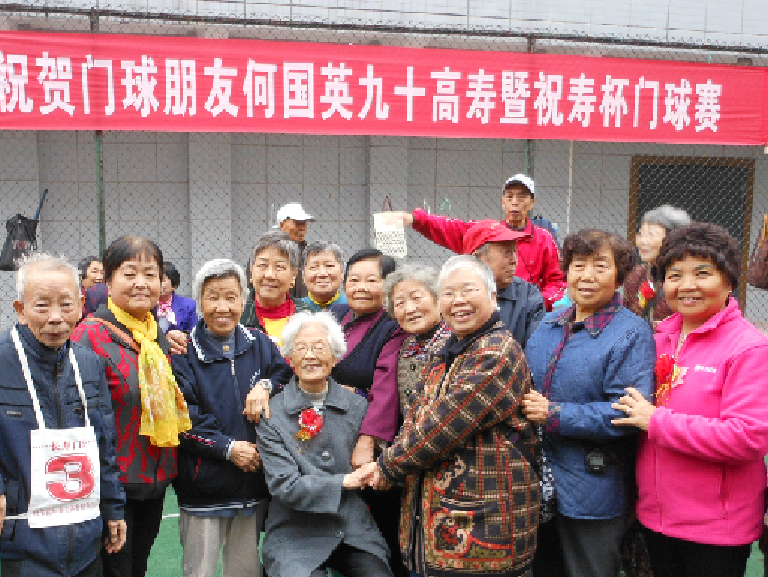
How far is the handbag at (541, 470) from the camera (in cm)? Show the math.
Endpoints: (503, 424), (544, 524)
True size ≈ 34.8 cm
Size in pixels = √((544 − 503)² + (524 − 424)²) = 108 px
Focal length ≈ 850 px
Distance = focal length × true size / size in pixels = 850 × 34.8 / 108 = 273.9 cm
